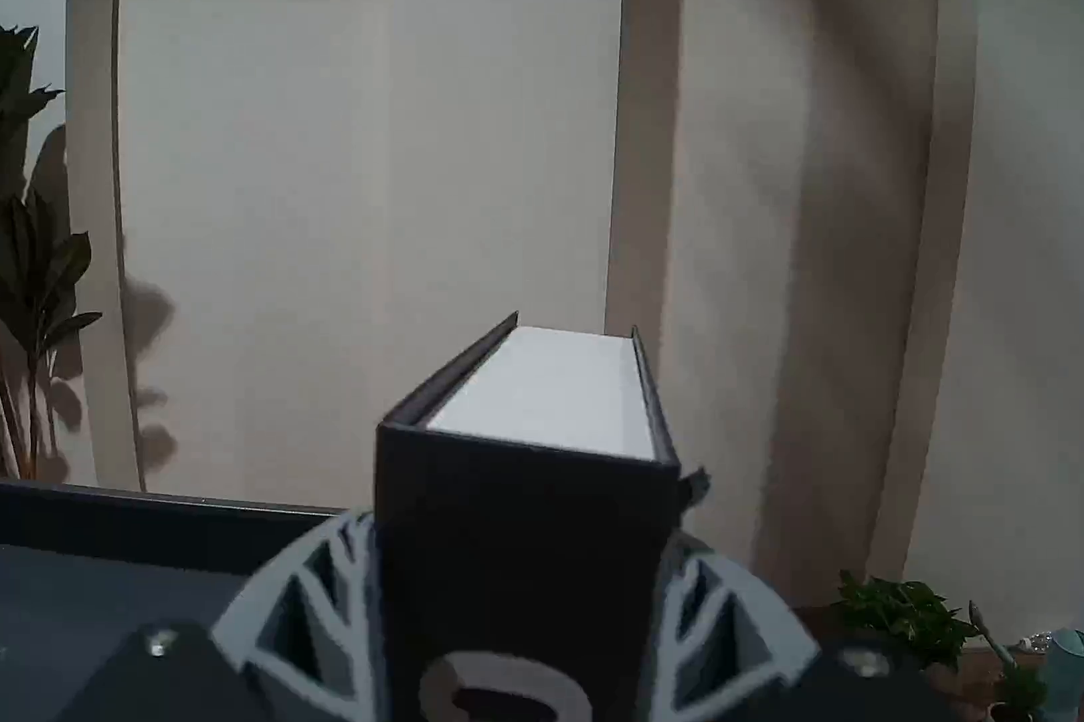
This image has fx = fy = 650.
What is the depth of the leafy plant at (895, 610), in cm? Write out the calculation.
Actual span ~ 30.6 cm
Edge pixels: (840, 580), (962, 646)
Span in the image = sqrt((962 - 840)**2 + (646 - 580)**2) = 139 px
Distance = focal length * actual span / span in the image = 650 * 30.6 / 139 = 143.1 cm
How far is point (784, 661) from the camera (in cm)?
7.8
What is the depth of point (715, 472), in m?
1.700
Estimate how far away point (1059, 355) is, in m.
1.380
